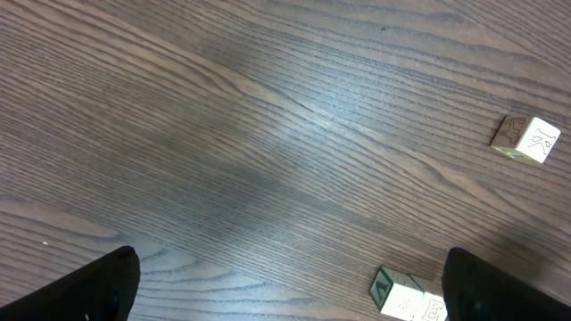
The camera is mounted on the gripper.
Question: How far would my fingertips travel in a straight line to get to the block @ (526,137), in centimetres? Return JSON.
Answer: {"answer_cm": 24.8}

